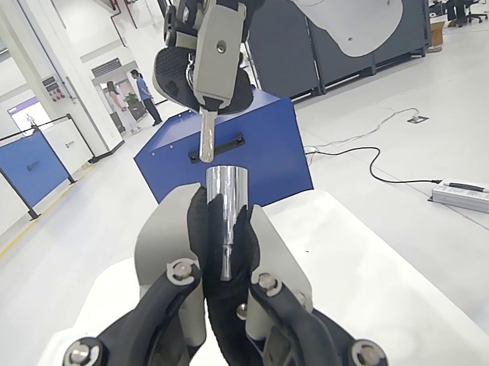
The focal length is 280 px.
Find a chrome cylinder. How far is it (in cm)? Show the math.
Location: (226, 182)
Opposite edges: (226, 165), (226, 281)
Span in pixels = 281 - 165 = 116 px
True span: about 5.2 cm
Distance from the camera = focal length * true span / span in pixels = 280 * 5.2 / 116 = 12.6 cm
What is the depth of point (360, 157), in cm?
203.9
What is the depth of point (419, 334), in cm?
30.4
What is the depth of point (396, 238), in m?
1.261
